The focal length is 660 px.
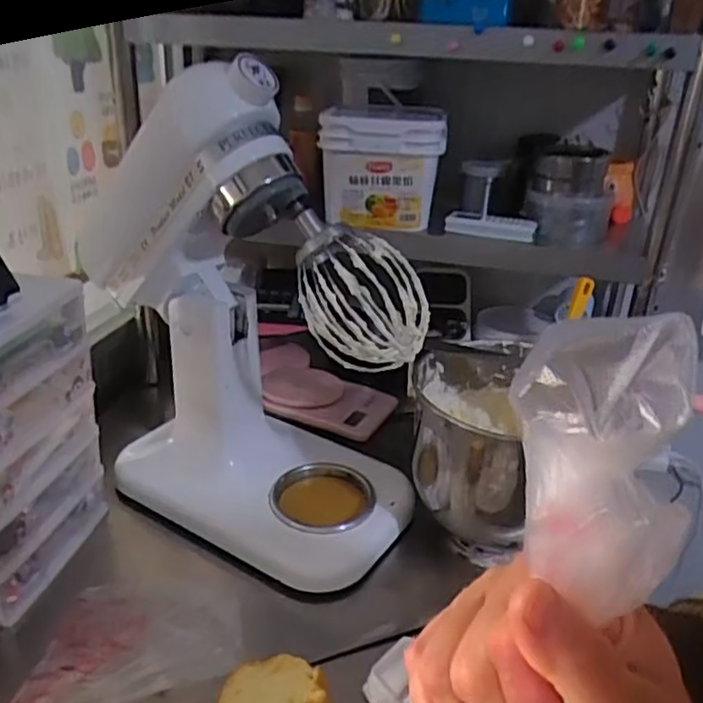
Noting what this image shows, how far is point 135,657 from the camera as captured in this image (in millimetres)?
627

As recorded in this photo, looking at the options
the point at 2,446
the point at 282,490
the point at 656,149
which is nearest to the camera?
the point at 2,446

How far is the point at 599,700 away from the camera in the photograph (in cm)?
20.1

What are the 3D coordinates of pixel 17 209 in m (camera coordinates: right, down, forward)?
(-0.439, -0.186, 0.869)

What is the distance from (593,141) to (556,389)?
0.95 metres

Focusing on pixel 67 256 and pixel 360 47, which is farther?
pixel 67 256

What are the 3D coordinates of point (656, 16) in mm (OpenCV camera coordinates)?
(382, -419, 828)

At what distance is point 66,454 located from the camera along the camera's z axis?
734 millimetres

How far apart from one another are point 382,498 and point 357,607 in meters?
0.18

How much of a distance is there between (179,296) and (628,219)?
0.65 meters

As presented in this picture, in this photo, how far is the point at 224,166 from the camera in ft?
2.20

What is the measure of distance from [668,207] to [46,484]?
2.645ft

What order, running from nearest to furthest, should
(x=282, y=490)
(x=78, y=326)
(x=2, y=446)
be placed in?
(x=2, y=446) < (x=78, y=326) < (x=282, y=490)

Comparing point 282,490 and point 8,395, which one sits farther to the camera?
point 282,490

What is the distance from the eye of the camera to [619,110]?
100.1 centimetres

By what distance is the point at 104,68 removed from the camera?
959mm

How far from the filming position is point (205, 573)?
881 mm

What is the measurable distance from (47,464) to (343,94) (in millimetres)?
744

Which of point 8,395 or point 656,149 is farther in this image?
point 656,149

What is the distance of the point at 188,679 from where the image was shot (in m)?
0.61

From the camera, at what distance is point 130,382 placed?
1.07 metres

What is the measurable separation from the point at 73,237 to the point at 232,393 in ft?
1.26

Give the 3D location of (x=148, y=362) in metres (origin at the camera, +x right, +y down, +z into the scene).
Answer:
(-0.334, 0.019, 1.091)
